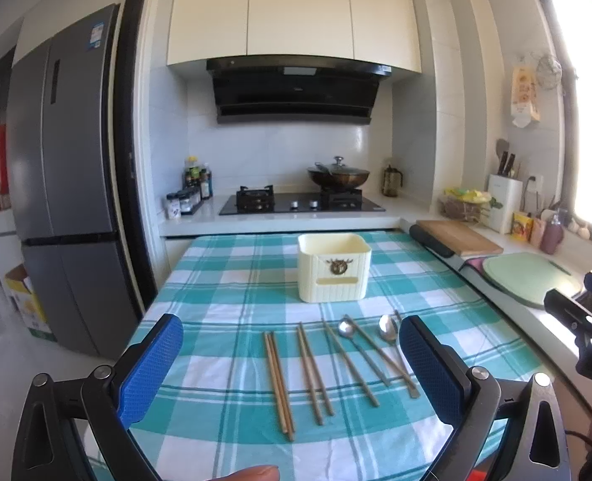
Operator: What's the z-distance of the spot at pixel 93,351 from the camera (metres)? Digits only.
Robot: 1.098
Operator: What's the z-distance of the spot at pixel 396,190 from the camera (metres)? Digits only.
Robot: 1.476
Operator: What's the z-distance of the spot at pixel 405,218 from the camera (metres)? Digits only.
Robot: 1.043
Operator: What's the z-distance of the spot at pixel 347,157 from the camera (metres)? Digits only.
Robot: 1.529
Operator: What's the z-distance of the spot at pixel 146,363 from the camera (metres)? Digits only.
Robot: 0.075
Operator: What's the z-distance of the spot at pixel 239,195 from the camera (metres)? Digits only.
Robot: 1.194
